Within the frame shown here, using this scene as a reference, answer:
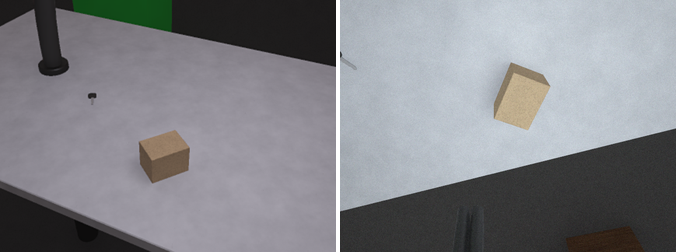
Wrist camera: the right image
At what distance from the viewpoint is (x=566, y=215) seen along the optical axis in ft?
6.086

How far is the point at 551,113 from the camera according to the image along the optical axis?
1.635 feet

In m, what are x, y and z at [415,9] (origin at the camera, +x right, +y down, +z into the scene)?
(-0.154, -0.193, 0.394)

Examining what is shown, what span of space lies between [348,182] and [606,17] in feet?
2.115

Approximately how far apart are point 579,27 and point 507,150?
0.278 m

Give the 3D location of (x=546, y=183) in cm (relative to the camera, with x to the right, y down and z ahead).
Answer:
(26.4, 39.7, 169.9)

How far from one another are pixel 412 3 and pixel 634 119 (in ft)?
1.549

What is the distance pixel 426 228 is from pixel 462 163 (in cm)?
159.0

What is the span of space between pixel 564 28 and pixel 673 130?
1455 mm

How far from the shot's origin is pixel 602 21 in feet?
1.383

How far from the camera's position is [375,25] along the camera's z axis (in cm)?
40.1

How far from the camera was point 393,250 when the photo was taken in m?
1.975

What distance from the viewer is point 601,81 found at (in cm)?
47.2

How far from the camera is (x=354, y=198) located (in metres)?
0.582

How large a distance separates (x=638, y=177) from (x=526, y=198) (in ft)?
2.510

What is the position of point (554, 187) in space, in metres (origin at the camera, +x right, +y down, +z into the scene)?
(0.321, 0.426, 1.719)

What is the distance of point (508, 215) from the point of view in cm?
183.5

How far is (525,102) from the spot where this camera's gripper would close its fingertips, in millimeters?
306

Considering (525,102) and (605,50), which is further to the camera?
(605,50)

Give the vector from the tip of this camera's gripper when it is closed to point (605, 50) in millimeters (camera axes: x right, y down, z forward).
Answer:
(190, -180, 326)

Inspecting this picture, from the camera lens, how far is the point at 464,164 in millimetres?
548
